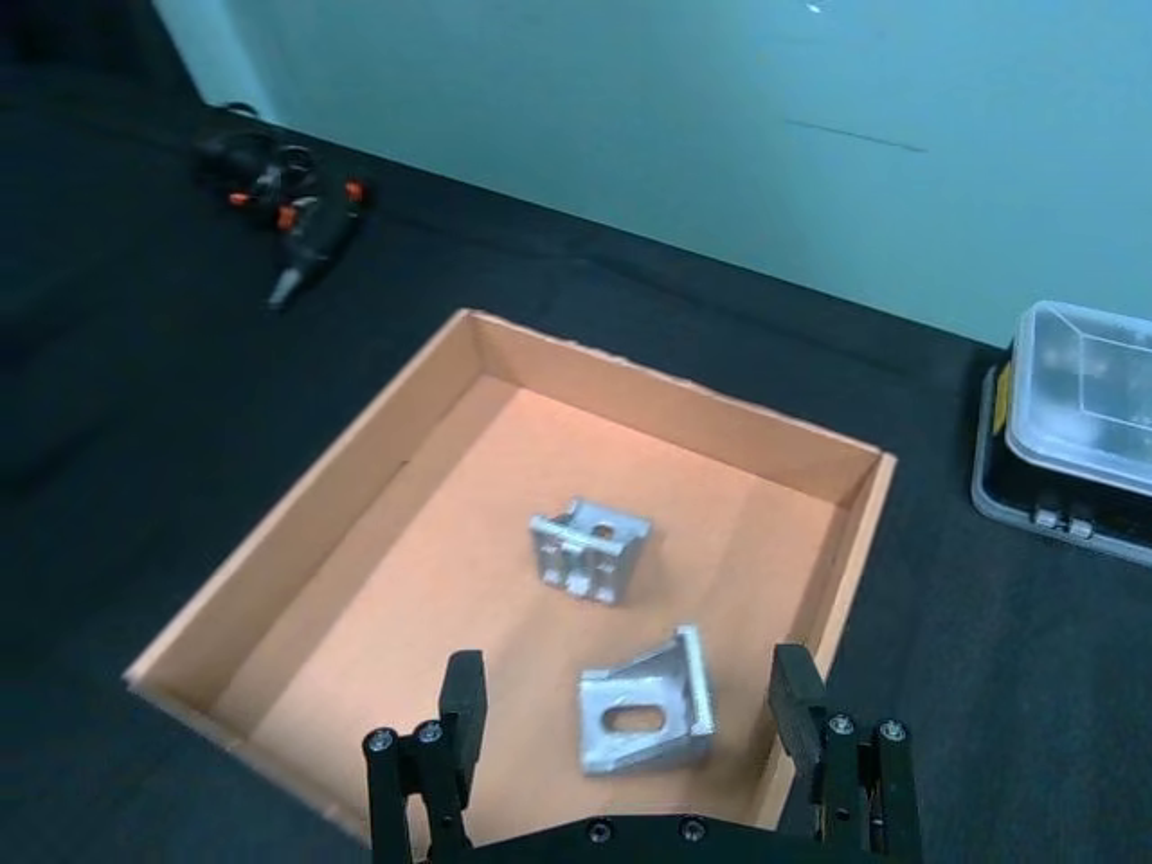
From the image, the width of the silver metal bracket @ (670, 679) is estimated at 4 cm.
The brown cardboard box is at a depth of 28 cm.
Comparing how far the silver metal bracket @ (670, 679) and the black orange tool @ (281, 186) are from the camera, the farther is the black orange tool.
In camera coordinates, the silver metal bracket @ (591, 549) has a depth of 25 cm.
